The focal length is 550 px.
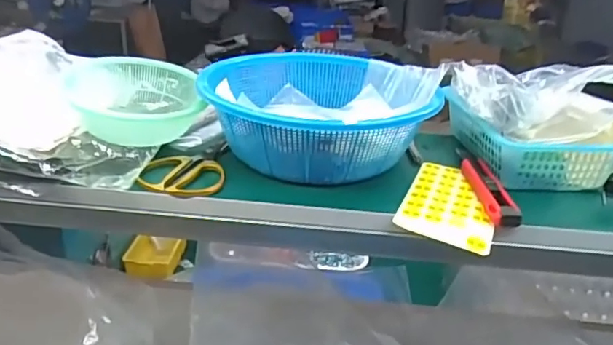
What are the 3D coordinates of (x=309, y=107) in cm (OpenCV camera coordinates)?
(0.4, -9.0, 75.8)

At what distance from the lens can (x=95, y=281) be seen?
2.248 feet

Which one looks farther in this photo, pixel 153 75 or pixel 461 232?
pixel 153 75

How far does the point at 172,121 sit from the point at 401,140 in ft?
0.839

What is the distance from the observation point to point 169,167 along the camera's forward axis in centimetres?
61.0

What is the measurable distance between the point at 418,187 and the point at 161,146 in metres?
0.299

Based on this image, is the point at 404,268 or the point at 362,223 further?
the point at 404,268

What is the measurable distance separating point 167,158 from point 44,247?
41.7 cm

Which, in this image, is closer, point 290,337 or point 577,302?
point 290,337

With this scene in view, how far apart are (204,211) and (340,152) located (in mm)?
151

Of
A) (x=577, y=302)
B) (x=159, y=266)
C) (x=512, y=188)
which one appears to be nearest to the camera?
(x=512, y=188)

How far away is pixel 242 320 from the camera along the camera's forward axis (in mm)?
716

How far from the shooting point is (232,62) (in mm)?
647

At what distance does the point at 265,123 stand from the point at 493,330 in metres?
0.426

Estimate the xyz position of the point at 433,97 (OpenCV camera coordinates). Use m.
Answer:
(0.145, -0.086, 0.626)

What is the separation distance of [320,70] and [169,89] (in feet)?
0.677

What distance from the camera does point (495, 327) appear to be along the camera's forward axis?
72.5 cm

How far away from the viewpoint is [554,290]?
934mm

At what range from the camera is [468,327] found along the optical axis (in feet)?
2.448

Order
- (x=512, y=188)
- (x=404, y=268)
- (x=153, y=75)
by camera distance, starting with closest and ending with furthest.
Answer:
(x=512, y=188) < (x=153, y=75) < (x=404, y=268)

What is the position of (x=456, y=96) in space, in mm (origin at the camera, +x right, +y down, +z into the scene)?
(196, -99, 714)

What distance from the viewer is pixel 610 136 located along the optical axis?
0.596 m

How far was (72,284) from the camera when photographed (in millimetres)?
672
